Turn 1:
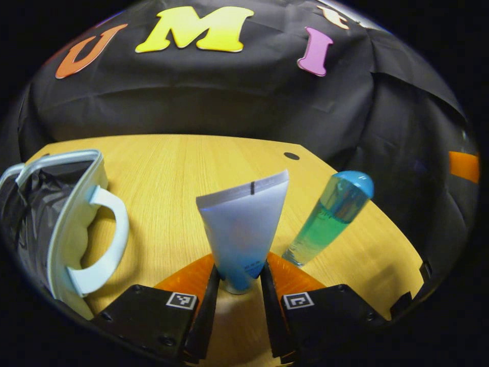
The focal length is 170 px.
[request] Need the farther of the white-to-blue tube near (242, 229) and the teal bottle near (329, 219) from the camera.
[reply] the teal bottle
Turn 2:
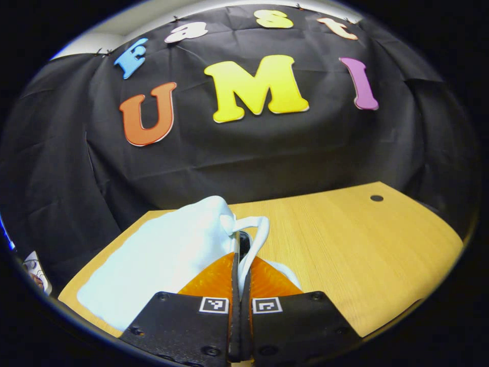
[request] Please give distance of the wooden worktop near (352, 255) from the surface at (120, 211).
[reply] approximately 942 millimetres
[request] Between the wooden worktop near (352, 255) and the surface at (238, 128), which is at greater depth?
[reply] the surface at (238, 128)
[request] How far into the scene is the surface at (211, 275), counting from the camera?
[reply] approximately 97 millimetres
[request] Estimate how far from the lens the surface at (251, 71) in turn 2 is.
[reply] approximately 456 millimetres
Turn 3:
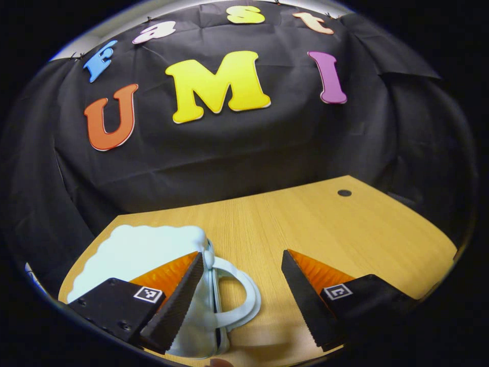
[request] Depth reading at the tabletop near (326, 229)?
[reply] approximately 339 millimetres
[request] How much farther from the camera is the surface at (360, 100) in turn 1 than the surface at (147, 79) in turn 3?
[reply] 78 millimetres
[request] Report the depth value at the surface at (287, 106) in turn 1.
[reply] approximately 505 millimetres
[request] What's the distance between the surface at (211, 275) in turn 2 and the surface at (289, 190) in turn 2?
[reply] approximately 523 millimetres
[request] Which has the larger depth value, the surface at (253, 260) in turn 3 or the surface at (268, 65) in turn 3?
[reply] the surface at (268, 65) in turn 3
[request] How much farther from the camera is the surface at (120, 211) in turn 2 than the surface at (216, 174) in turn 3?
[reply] 84 millimetres
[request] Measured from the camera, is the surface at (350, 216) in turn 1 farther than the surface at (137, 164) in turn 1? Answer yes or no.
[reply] no
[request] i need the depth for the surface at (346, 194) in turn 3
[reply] approximately 464 millimetres
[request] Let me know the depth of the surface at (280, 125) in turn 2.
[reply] approximately 505 millimetres
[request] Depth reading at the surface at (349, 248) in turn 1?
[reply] approximately 194 millimetres
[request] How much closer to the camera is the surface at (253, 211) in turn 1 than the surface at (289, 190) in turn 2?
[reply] 514 millimetres
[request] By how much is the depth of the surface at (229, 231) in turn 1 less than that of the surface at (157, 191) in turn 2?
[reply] 541 millimetres
